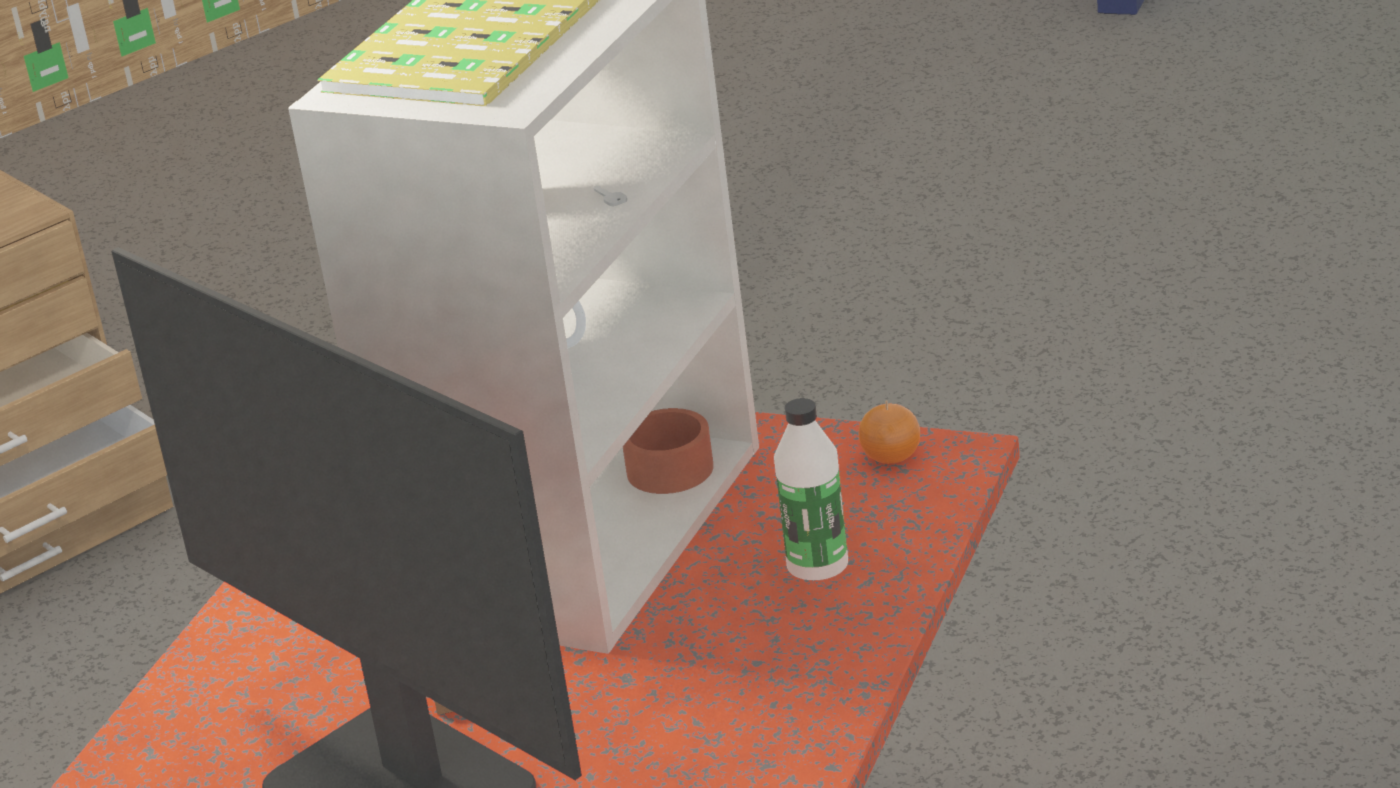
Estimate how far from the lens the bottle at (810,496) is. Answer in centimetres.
Around 269cm.
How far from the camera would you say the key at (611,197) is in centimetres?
The key at (611,197) sits about 266cm away.
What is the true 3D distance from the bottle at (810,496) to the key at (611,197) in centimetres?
About 35cm.
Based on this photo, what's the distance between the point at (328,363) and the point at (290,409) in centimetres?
My estimate is 10cm.
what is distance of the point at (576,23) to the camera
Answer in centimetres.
The depth is 257cm.
